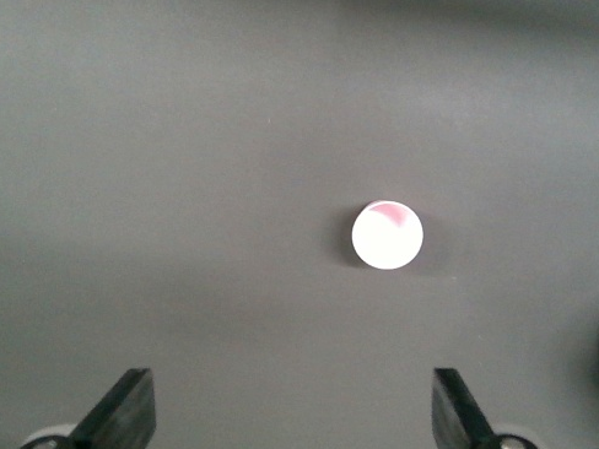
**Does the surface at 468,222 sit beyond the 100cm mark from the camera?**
no

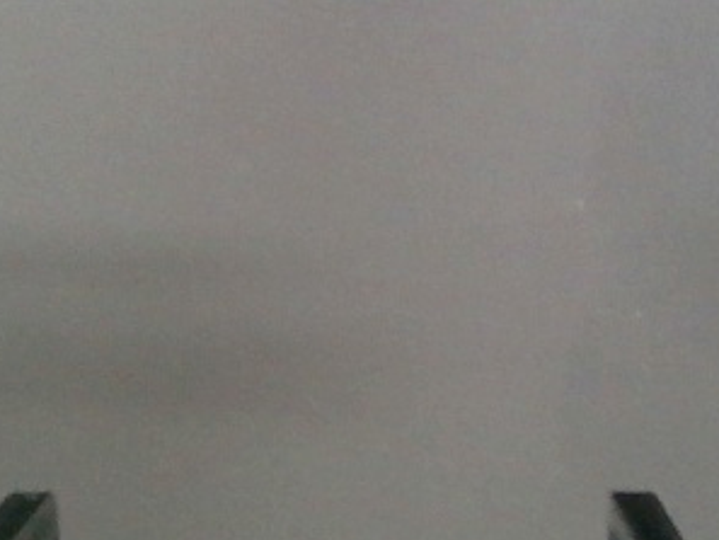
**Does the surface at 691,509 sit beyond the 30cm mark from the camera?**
yes

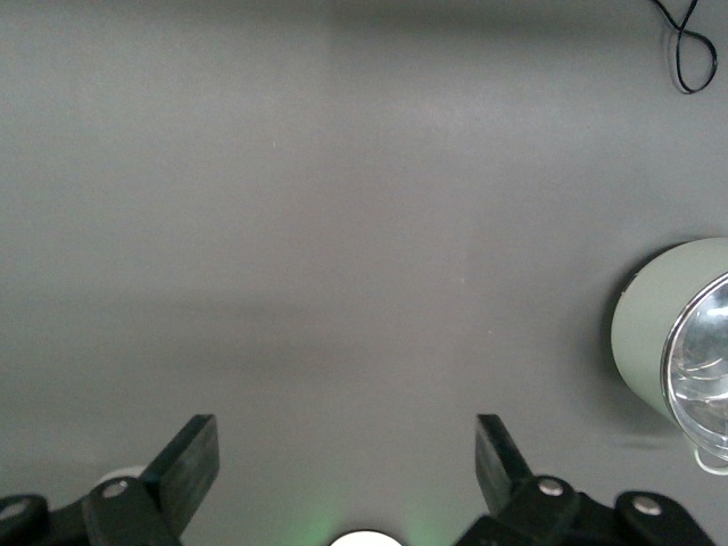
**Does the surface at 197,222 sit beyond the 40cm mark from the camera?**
yes

